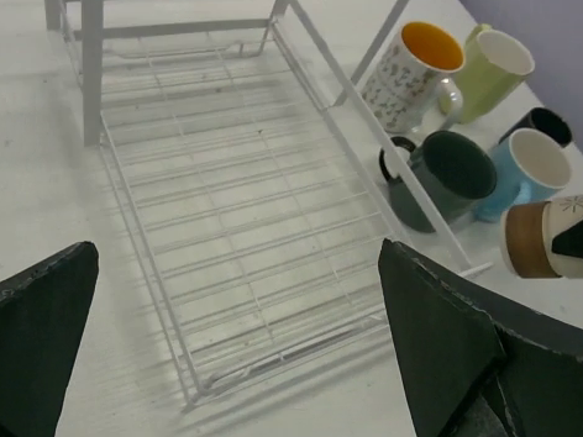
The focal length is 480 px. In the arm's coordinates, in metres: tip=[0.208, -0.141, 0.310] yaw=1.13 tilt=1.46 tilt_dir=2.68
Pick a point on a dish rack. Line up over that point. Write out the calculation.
Dish rack: at (257, 216)
Going straight down, the gripper lands at: (152, 434)
Offset right in the picture ≈ 0.084 m
Offset up in the picture ≈ 0.216 m
Picture right, in the arm's axes = (cos(yaw), sin(yaw)) = (cos(1.13), sin(1.13)) = (0.427, 0.904)
Picture up, in the arm's axes = (-sin(yaw), cos(yaw)) = (-0.904, 0.427)
Move = offset right × picture right + offset up × picture up = 0.084 × (0.427, 0.904) + 0.216 × (-0.904, 0.427) = (-0.159, 0.168) m
Target = tip + move = (0.208, -0.141) + (-0.159, 0.168) = (0.049, 0.027) m
Length of the move = √((-0.159)² + 0.168²) = 0.231 m
Lined up already (within 0.02 m)? 0.231 ≥ 0.02, so no
